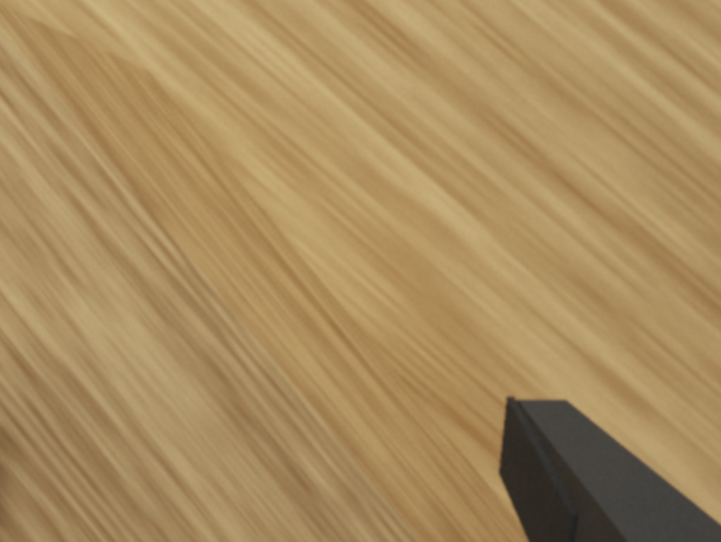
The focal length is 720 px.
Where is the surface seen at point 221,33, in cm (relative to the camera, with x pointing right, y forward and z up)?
(-3.5, 17.2, 5.9)

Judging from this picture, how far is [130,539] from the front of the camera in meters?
0.105

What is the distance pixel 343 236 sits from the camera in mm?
178

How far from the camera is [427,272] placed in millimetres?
179

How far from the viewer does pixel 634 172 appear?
0.175 meters

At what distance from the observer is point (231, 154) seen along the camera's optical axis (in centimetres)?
17.6

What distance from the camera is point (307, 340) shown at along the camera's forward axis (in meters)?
0.125

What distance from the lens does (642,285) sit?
0.178 metres

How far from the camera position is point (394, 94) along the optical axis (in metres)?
0.173

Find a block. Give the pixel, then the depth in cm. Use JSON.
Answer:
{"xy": [122, 364], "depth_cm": 10.1}
